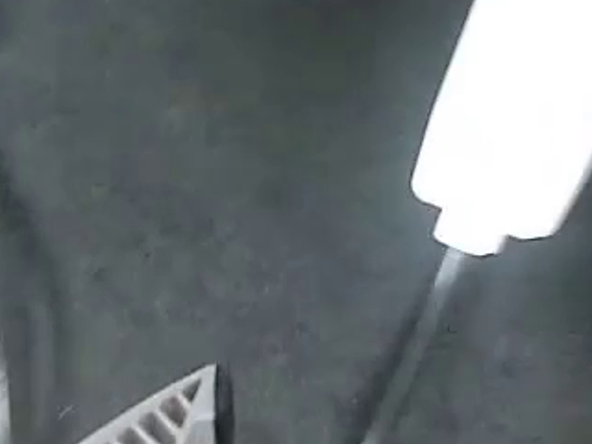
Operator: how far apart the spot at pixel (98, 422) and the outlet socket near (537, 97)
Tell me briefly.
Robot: About 14.9 cm, straight-line.
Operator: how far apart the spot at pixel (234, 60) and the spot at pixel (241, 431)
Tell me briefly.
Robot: About 9.8 cm, straight-line.
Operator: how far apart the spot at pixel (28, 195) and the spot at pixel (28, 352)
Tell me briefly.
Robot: About 4.6 cm, straight-line.
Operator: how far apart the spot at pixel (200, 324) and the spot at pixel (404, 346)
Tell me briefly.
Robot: About 5.5 cm, straight-line.
